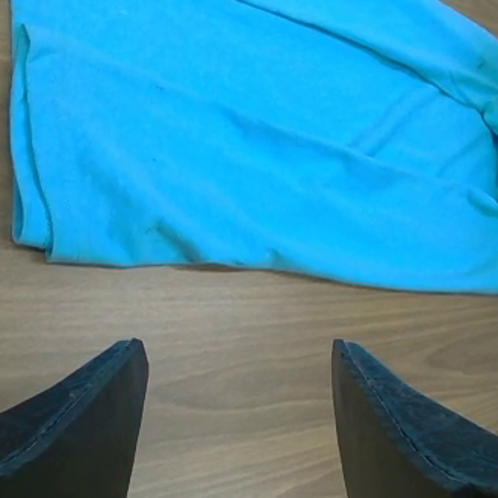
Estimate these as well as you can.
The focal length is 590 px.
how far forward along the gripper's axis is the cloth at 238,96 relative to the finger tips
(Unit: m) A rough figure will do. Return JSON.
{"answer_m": 0.22}

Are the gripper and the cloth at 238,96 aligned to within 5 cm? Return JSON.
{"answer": false}

